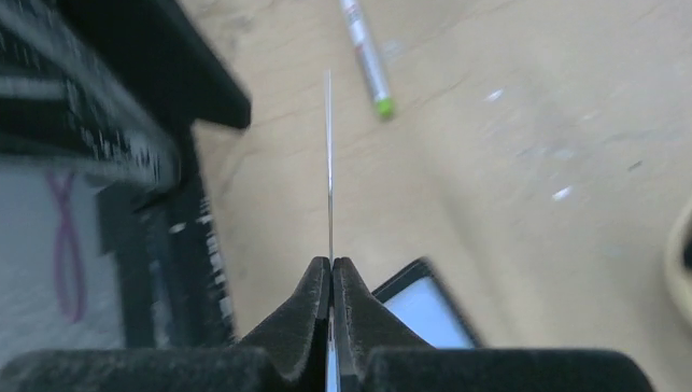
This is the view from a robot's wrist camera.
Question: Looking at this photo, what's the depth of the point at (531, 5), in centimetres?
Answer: 28.1 centimetres

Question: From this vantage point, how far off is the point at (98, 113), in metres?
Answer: 0.125 metres

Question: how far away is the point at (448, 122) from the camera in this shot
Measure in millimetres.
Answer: 288 millimetres

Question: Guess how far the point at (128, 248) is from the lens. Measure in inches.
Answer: 15.8 inches

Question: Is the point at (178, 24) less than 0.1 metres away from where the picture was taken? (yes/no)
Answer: No

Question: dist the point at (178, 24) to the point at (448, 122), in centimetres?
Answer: 17.7 centimetres

